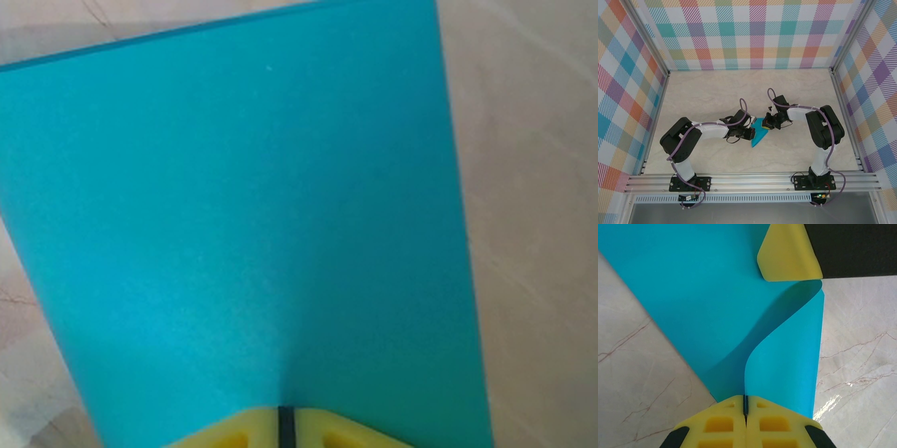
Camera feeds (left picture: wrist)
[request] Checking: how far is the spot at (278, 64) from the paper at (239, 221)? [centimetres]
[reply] Around 2.3 cm
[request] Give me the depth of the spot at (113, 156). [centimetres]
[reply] Around 9.1 cm
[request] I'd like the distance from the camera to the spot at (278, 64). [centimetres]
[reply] Around 6.6 cm
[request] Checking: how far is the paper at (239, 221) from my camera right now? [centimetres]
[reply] Around 8.1 cm
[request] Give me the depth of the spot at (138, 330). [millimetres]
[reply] Around 111 mm
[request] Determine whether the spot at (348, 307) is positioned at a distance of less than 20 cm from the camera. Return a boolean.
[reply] True
